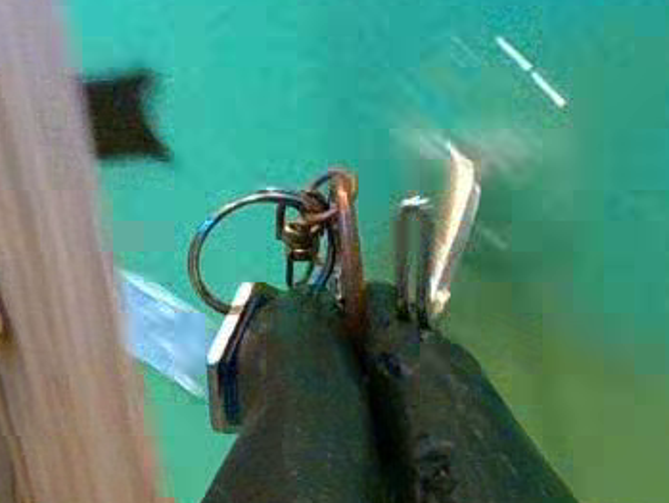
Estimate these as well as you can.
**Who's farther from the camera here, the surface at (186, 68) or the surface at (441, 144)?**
the surface at (186, 68)

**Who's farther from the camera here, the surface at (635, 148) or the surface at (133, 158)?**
the surface at (133, 158)

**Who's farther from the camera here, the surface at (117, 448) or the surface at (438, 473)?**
the surface at (117, 448)

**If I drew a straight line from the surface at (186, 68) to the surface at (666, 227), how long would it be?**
95 millimetres

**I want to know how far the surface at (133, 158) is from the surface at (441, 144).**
84 millimetres

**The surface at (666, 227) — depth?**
103 millimetres

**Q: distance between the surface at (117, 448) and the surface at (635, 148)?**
415 millimetres

